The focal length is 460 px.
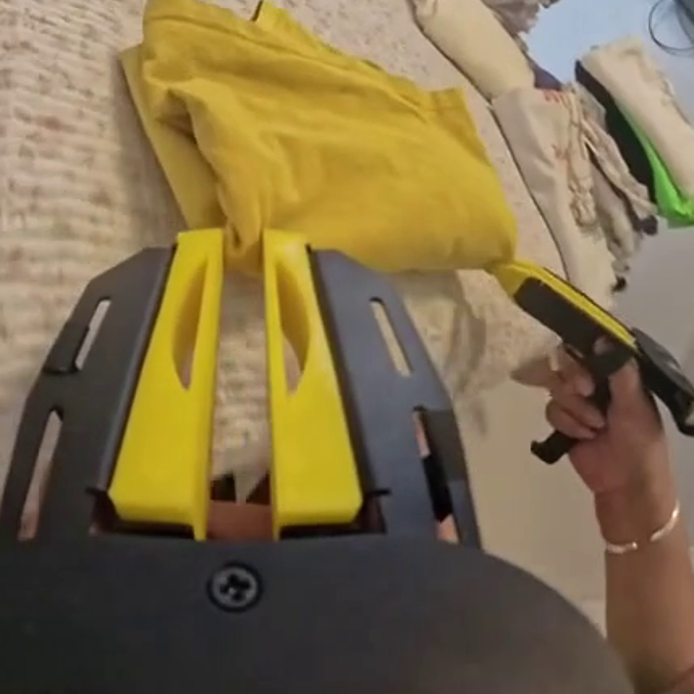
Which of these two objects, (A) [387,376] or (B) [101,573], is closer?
(B) [101,573]

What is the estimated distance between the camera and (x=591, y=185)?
71.1cm

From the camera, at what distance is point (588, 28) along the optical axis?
6.197 feet

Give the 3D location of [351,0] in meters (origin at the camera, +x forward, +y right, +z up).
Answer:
(0.481, 0.025, 0.441)

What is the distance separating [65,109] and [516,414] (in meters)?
1.880

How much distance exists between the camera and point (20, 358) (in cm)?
14.3

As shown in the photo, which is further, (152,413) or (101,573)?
(152,413)

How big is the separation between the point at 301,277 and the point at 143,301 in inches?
1.43

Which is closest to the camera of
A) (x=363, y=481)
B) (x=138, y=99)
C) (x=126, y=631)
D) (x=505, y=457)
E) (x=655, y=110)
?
(x=126, y=631)

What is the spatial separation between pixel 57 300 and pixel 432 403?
0.147m

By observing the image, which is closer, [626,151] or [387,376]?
[387,376]

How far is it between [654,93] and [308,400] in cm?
99.3

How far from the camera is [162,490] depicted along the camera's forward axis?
66mm

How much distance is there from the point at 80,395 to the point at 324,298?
2.11 inches

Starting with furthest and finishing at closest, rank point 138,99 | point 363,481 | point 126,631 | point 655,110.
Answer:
point 655,110 > point 138,99 > point 363,481 > point 126,631

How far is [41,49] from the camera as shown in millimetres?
164

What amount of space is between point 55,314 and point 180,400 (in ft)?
0.376

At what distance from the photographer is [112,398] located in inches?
2.87

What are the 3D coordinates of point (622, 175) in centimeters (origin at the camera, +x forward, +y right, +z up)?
(71.7, 50.8, 27.1)

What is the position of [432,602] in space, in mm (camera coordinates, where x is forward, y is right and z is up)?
(56, 12, -33)

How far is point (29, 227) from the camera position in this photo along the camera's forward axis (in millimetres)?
149

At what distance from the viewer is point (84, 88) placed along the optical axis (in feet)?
0.588

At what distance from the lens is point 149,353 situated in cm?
8.2
